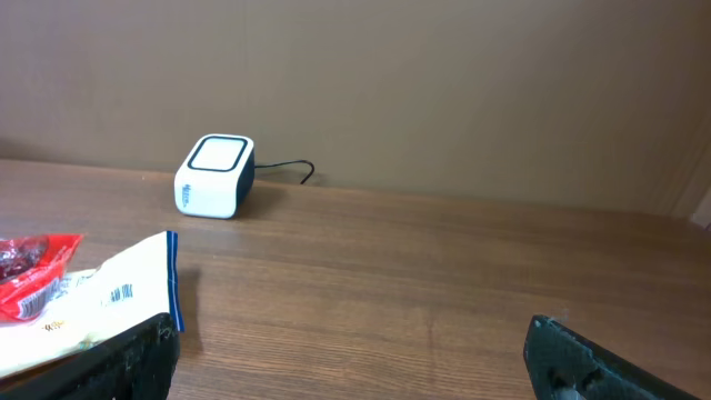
end effector tip to the red stick pack distance	350 mm.
the packet at column 112, row 296 left/right of gripper	Left.
the packet at column 112, row 296 approach depth from the gripper tips	158 mm.
